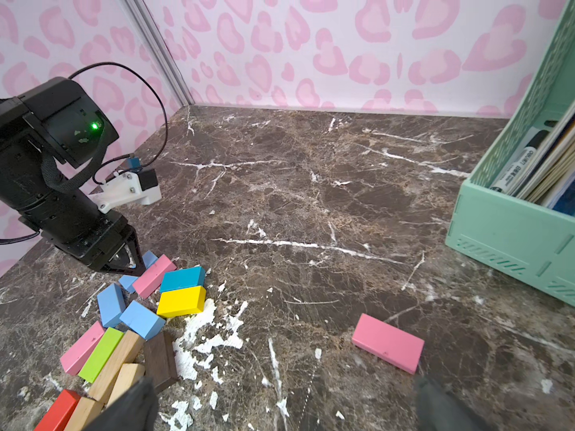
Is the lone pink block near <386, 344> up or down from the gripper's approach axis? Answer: down
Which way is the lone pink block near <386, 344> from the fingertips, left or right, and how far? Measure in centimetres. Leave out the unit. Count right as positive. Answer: 9.6
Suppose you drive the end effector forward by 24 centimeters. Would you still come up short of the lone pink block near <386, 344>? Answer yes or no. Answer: No.
